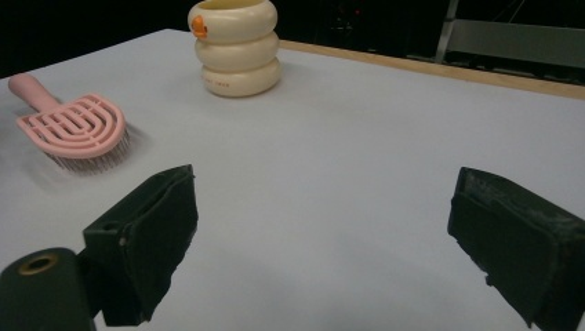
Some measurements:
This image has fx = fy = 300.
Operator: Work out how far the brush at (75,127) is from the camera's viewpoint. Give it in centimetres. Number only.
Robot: 26.8
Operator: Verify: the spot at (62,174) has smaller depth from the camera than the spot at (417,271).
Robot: No.
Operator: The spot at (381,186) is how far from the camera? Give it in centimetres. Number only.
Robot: 23.5
